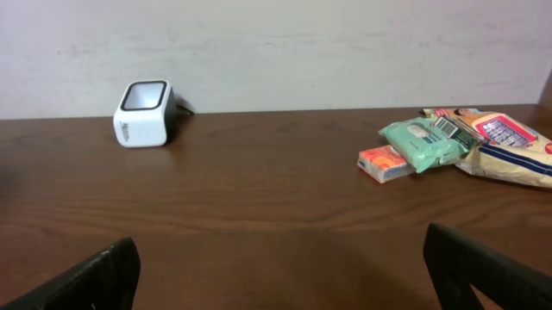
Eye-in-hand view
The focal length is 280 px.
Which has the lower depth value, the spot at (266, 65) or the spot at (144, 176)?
The spot at (144, 176).
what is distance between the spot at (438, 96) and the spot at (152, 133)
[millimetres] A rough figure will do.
591 mm.
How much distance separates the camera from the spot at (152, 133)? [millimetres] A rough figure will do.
486 mm.
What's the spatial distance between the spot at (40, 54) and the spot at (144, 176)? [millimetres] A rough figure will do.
394 mm.
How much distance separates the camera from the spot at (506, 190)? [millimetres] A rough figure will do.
365 mm.
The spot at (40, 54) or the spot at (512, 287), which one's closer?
The spot at (512, 287).
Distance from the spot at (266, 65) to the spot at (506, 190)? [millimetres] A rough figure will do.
446 mm.
